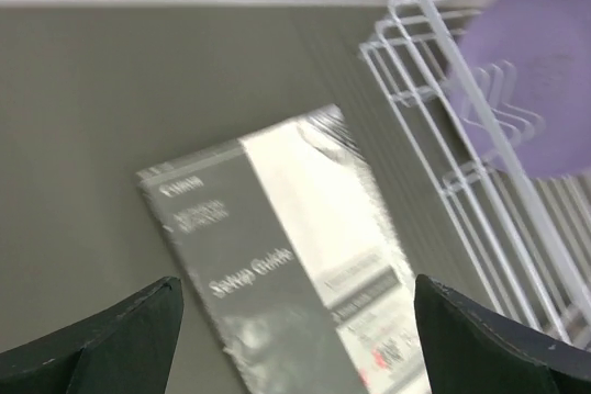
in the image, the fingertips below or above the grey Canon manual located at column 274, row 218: below
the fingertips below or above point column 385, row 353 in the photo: above
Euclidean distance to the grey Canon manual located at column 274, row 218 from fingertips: 19.6cm
